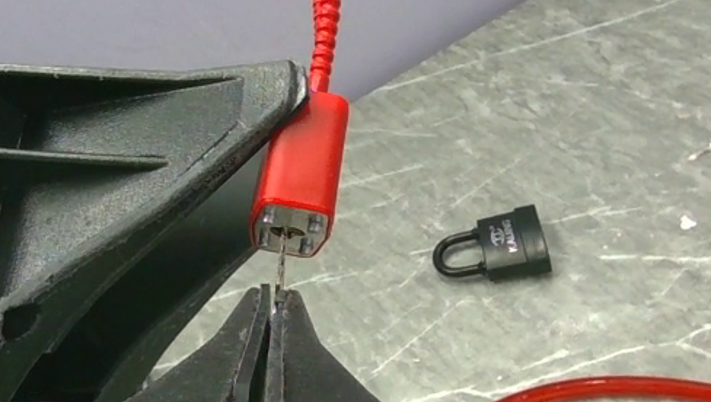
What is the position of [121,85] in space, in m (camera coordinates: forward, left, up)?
(0.153, 0.058, 0.029)

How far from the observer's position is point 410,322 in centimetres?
51.1

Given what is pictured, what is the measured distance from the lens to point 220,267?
0.542 ft

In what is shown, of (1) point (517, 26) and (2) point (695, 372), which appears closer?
(2) point (695, 372)

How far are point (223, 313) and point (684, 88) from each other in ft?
1.51

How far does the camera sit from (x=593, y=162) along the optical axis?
56.7 cm

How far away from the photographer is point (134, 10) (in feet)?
1.82

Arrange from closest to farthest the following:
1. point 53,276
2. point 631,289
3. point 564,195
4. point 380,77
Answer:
point 53,276, point 631,289, point 564,195, point 380,77

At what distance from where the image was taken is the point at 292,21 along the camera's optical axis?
641mm

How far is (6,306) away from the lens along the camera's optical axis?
0.403ft

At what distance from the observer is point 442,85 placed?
26.90 inches

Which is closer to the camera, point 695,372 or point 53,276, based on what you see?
point 53,276

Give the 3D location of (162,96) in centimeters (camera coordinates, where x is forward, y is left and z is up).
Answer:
(15.3, 4.8, 2.6)

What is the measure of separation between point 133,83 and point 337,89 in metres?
0.58

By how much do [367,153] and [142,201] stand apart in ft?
1.68

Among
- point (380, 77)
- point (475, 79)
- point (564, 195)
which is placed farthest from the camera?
point (380, 77)

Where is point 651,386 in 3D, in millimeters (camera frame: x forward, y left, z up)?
(428, -193, -122)

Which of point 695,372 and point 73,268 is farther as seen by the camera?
point 695,372

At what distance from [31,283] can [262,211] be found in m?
0.05

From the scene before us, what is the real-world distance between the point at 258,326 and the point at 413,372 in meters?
0.39

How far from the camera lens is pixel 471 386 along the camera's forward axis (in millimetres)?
464

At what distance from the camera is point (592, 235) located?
1.710 ft
